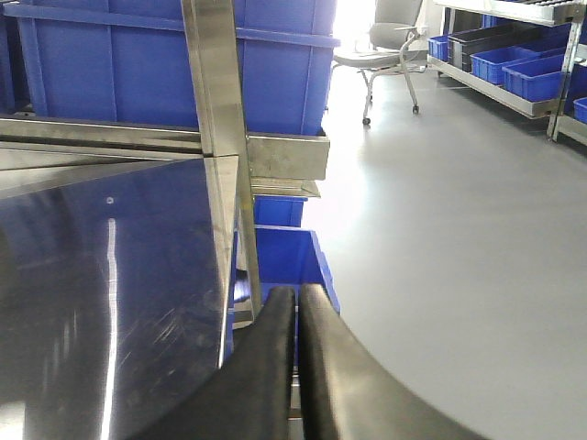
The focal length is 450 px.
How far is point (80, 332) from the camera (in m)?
0.343
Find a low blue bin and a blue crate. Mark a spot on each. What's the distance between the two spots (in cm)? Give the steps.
Low blue bin: pixel (533, 80), depth: about 284.3 cm
Blue crate: pixel (488, 63), depth: about 333.3 cm
Offset in the image plane: about 26.4 cm
Depth offset = 333.3 - 284.3 = 49.0 cm
Distance = sqrt(offset in the image plane^2 + depth offset^2) = sqrt(26.4^2 + 49.0^2) = 55.7 cm
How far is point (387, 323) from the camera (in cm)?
148.6
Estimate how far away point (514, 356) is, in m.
1.344
